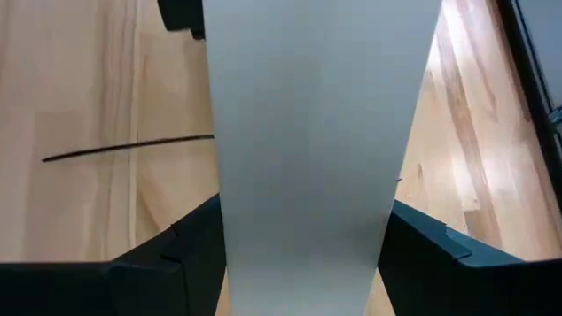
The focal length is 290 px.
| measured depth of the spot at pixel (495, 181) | 36 cm |
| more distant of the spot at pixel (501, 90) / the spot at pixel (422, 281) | The spot at pixel (501, 90) |
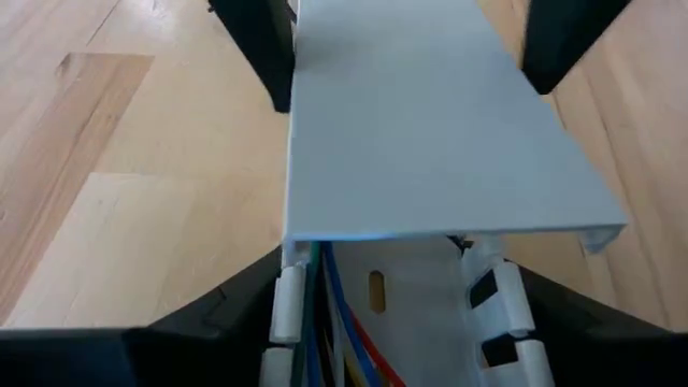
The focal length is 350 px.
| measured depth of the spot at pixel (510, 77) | 9 cm |
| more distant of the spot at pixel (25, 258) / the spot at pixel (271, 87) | The spot at pixel (25, 258) |
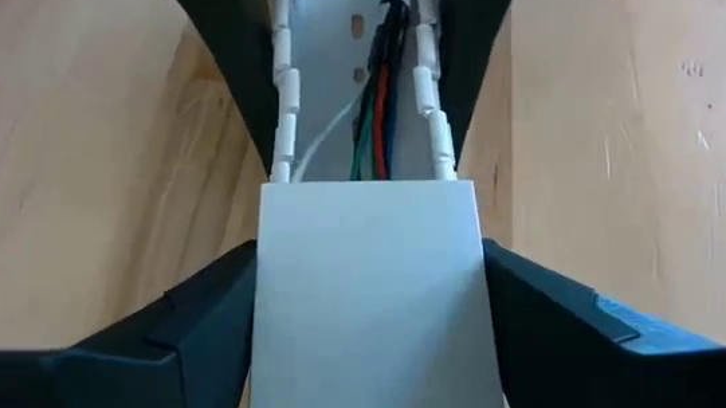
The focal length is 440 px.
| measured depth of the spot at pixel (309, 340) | 8 cm |
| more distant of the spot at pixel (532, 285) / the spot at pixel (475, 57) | The spot at pixel (475, 57) |
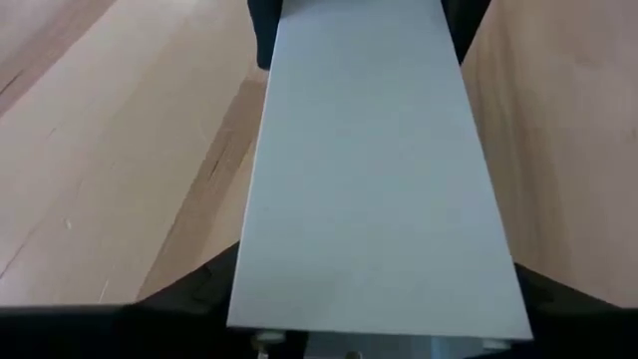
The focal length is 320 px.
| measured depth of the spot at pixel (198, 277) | 7 cm |
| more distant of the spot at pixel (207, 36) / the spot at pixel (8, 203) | The spot at pixel (207, 36) |
